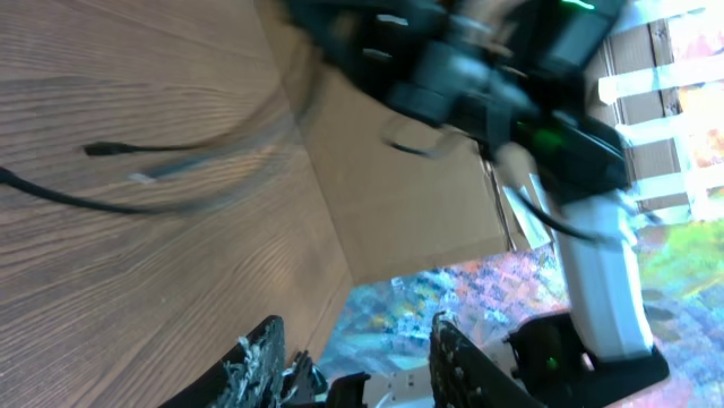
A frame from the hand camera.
Question: As seen in the photo, which lies farther from the camera: pixel (x=287, y=201) or pixel (x=613, y=314)? Return JSON.
Answer: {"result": "pixel (x=287, y=201)"}

Question: the camera and pixel (x=246, y=255) less than 76 cm apart? Return JSON.
Answer: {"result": true}

Question: what is distance of pixel (x=216, y=324) to the camera
I need it in cm. Return JSON.
Answer: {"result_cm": 49.3}

Question: Estimate, in the real 3D scene, the distance from pixel (x=536, y=65) to pixel (x=246, y=255). I need it in cm. Return JSON.
Answer: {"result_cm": 49.8}

Question: What's the distance to pixel (x=503, y=22) from the camera position? I need it in cm. Return JSON.
Answer: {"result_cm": 26.5}

